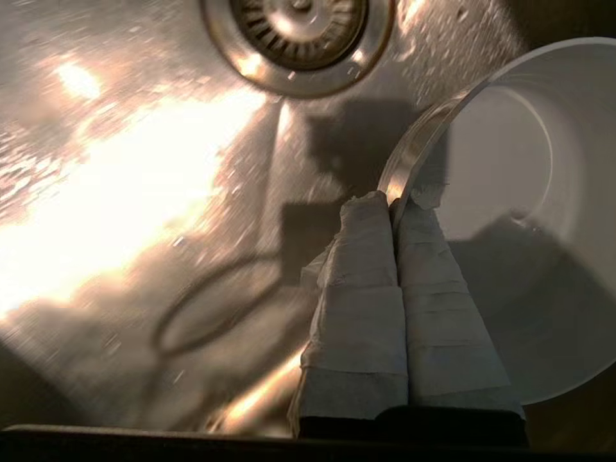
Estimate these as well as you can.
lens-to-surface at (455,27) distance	10.5 inches
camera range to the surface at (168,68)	10.2 inches
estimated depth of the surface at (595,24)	10.2 inches
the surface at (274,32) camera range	10.1 inches
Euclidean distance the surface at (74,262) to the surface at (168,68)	5.2 inches
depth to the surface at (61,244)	10.6 inches
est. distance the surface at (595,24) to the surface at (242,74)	9.4 inches
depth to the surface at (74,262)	10.7 inches
